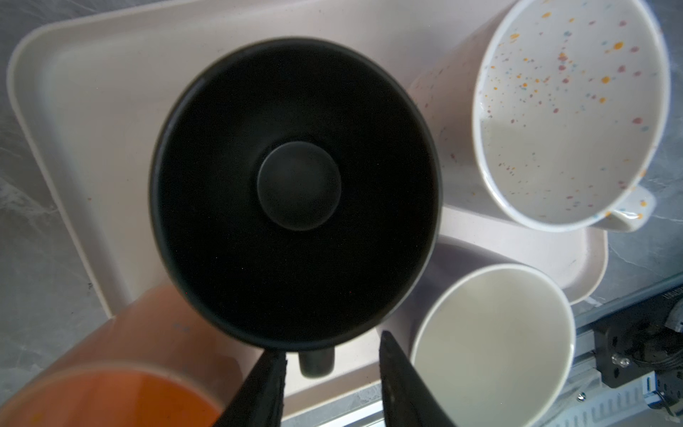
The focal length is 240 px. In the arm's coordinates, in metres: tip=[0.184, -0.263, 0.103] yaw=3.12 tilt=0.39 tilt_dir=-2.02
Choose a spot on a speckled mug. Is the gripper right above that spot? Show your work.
Speckled mug: at (566, 111)
Going straight down, the gripper lands at: (329, 341)
Error right in the image ≈ 0.131 m
Error up in the image ≈ 0.095 m
Image right, in the arm's axes = (cos(yaw), sin(yaw)) = (cos(3.12), sin(3.12)) = (-1.000, 0.022)
Image up, in the arm's axes = (-sin(yaw), cos(yaw)) = (-0.022, -1.000)
Move = error right × image right + error up × image up = 0.131 × (-1.000, 0.022) + 0.095 × (-0.022, -1.000) = (-0.133, -0.092) m
Goal = tip + move = (0.184, -0.263) + (-0.133, -0.092) = (0.051, -0.355) m
Distance to move = √((-0.133)² + (-0.092)²) = 0.162 m
Lined up (within 0.02 m)? 0.162 ≥ 0.02, so no
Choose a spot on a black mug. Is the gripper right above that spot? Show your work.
Black mug: at (296, 185)
Going straight down, the gripper lands at: (329, 341)
Error right in the image ≈ -0.010 m
Error up in the image ≈ 0.058 m
Image right, in the arm's axes = (cos(yaw), sin(yaw)) = (cos(3.12), sin(3.12)) = (-1.000, 0.022)
Image up, in the arm's axes = (-sin(yaw), cos(yaw)) = (-0.022, -1.000)
Move = error right × image right + error up × image up = -0.010 × (-1.000, 0.022) + 0.058 × (-0.022, -1.000) = (0.009, -0.058) m
Goal = tip + move = (0.184, -0.263) + (0.009, -0.058) = (0.193, -0.321) m
Distance to move = √(0.009² + (-0.058)²) = 0.059 m
Lined up (within 0.02 m)? 0.059 ≥ 0.02, so no
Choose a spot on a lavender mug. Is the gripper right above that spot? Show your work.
Lavender mug: at (491, 344)
Going straight down, the gripper lands at: (329, 341)
Error right in the image ≈ 0.111 m
Error up in the image ≈ -0.036 m
Image right, in the arm's axes = (cos(yaw), sin(yaw)) = (cos(3.12), sin(3.12)) = (-1.000, 0.022)
Image up, in the arm's axes = (-sin(yaw), cos(yaw)) = (-0.022, -1.000)
Move = error right × image right + error up × image up = 0.111 × (-1.000, 0.022) + (-0.036) × (-0.022, -1.000) = (-0.110, 0.038) m
Goal = tip + move = (0.184, -0.263) + (-0.110, 0.038) = (0.074, -0.225) m
Distance to move = √((-0.110)² + 0.038²) = 0.116 m
Lined up (within 0.02 m)? 0.116 ≥ 0.02, so no
